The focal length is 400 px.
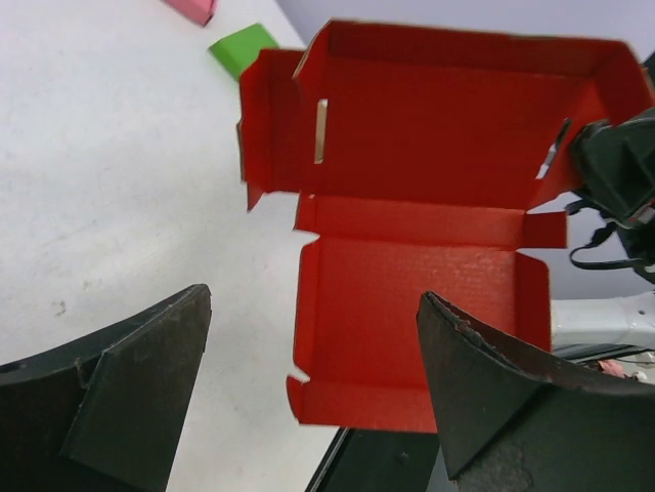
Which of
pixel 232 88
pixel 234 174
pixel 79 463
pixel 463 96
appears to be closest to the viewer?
pixel 79 463

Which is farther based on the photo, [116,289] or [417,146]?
[116,289]

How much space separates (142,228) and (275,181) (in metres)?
0.210

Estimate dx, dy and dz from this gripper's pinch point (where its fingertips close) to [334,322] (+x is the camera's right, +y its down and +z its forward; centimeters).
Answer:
(1.0, 2.3, 7.9)

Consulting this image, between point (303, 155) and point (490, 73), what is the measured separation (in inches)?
3.85

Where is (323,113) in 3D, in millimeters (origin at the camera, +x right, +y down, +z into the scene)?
(-1, -68, 199)

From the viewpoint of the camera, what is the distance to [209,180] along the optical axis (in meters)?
0.459

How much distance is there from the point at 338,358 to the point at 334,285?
41mm

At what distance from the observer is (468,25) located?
691 mm

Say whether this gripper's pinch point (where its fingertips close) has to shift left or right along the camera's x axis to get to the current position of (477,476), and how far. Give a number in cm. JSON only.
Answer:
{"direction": "right", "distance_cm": 3.9}

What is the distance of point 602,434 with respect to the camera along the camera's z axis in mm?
50

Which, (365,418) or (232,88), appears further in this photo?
(232,88)

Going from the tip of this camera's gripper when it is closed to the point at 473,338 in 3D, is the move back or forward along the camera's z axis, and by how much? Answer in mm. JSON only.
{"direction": "back", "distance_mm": 55}

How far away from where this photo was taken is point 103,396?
0.080m

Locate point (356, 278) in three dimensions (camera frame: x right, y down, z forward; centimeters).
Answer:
(1.8, 1.6, 23.2)

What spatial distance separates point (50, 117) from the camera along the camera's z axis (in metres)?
0.356

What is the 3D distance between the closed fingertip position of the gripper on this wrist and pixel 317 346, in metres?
0.087

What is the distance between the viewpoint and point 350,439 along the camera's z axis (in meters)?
0.449

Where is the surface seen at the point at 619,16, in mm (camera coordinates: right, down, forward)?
(441, -350, 598)

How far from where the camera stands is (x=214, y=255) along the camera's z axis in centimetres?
42.1

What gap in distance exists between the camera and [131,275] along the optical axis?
0.350 m

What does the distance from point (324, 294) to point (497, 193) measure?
0.113m

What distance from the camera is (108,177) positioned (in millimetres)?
372

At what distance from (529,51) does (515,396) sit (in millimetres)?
156

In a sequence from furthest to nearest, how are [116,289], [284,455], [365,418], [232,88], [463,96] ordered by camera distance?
[232,88] → [284,455] → [116,289] → [365,418] → [463,96]

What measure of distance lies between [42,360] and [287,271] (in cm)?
40.7

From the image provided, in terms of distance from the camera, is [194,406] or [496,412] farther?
[194,406]
